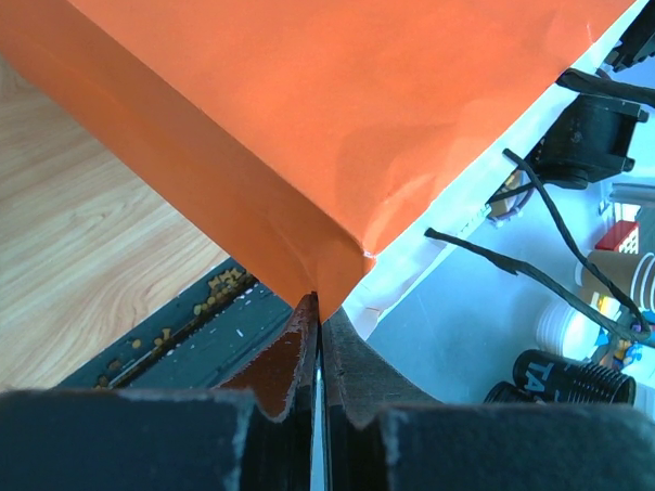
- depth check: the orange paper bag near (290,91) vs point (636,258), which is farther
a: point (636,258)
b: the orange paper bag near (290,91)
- a
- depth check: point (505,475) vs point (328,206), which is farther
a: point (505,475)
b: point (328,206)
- b
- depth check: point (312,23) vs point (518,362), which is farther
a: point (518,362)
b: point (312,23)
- a
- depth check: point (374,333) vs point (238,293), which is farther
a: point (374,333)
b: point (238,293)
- a
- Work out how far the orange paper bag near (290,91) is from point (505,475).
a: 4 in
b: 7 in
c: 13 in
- a
